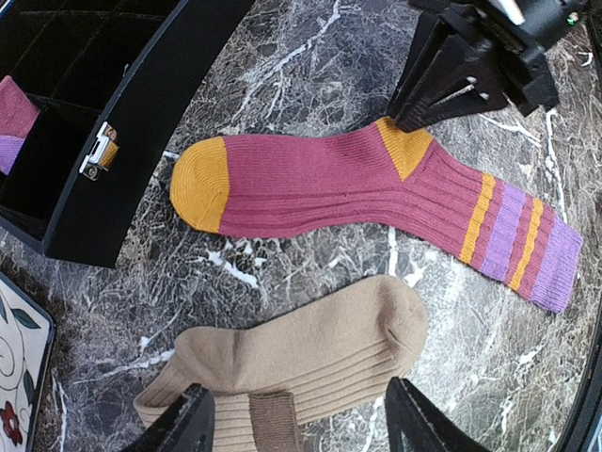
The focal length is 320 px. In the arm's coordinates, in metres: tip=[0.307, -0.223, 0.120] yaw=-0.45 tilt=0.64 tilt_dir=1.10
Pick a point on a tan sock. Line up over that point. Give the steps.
Tan sock: at (331, 353)
Where the gripper would land: (297, 350)
Gap right in the picture ~ 0.021 m
Gap up in the picture ~ -0.003 m
Picture right, in the arm's axes = (cos(yaw), sin(yaw)) = (cos(-0.45), sin(-0.45)) = (0.900, -0.435)
Picture up, in the arm's axes = (-sin(yaw), cos(yaw)) = (0.435, 0.900)
Move = gap right * picture right + gap up * picture up = 0.021 * (0.900, -0.435) + (-0.003) * (0.435, 0.900) = (0.018, -0.012) m
Goal = tip + move = (0.307, -0.223) + (0.018, -0.012) = (0.325, -0.235) m
Length of the move = sqrt(0.018**2 + (-0.012)**2) = 0.022 m
Lined up to begin with (within 0.02 m)? 0.022 >= 0.02, so no
